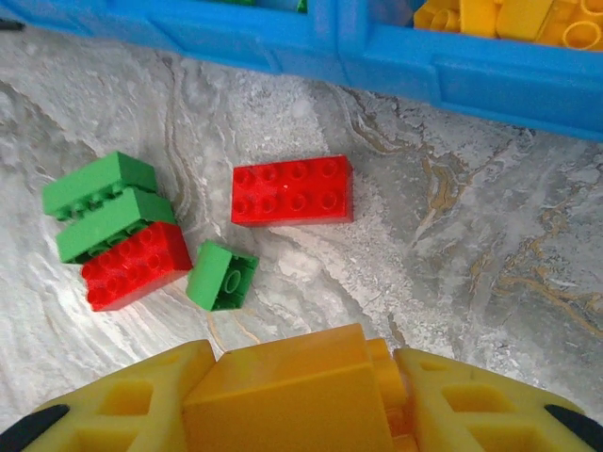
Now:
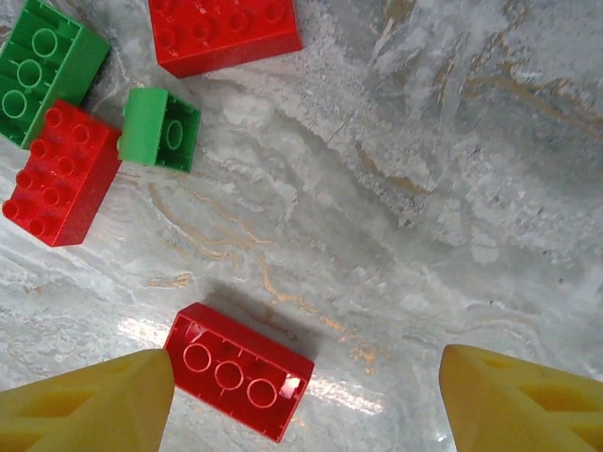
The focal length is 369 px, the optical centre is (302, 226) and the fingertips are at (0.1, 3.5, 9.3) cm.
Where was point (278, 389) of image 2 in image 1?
out of view
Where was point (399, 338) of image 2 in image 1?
out of view
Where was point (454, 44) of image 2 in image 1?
[490, 242]
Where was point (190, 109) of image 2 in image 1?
[249, 260]
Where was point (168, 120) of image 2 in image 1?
[229, 271]
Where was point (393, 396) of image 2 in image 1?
out of view
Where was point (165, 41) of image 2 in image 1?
[239, 209]
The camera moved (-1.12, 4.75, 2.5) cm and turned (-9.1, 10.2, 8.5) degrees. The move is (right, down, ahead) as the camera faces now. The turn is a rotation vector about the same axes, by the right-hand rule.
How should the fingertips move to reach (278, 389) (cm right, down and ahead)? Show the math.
Match in image 1: out of view, so can't triangulate
Estimated depth ≈ 15.4 cm
Right of the camera = (x - centre x) × depth / focal length = (278 - 302) × 15.4 / 369 = -1.0 cm
Down from the camera = (y - centre y) × depth / focal length = (389 - 226) × 15.4 / 369 = 6.8 cm
Offset = (right, down, depth) - fingertips = (-1.0, 6.8, 15.4) - (0.1, 3.5, 9.3) = (-1.1, 3.3, 6.1) cm
Between the fingers? no
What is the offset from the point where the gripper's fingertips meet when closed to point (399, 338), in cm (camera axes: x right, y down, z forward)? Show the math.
Match in image 1: out of view, so can't triangulate
Estimated depth ≈ 16.7 cm
Right of the camera = (x - centre x) × depth / focal length = (399 - 302) × 16.7 / 369 = 4.4 cm
Down from the camera = (y - centre y) × depth / focal length = (338 - 226) × 16.7 / 369 = 5.1 cm
Offset = (right, down, depth) - fingertips = (4.4, 5.1, 16.7) - (0.1, 3.5, 9.3) = (4.3, 1.6, 7.4) cm
Between the fingers? no
